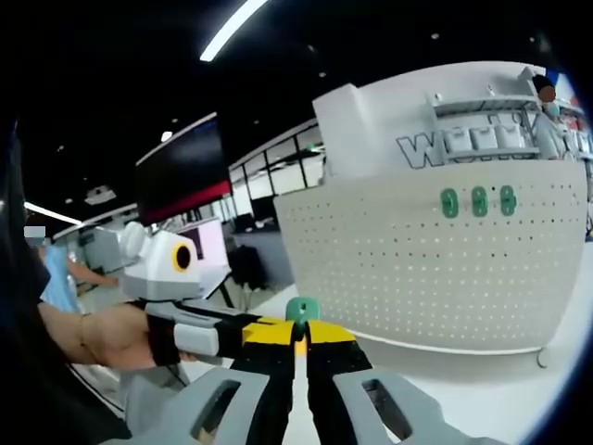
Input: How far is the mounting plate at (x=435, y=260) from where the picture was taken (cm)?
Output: 26.9 centimetres.
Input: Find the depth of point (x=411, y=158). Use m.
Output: 2.208 metres.
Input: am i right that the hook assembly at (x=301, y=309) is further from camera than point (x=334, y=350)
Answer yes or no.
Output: Yes.
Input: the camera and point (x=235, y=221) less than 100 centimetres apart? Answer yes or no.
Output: No.
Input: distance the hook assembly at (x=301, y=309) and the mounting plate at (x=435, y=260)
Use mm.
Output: 267 millimetres.
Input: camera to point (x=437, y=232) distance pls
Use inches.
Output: 10.1 inches.
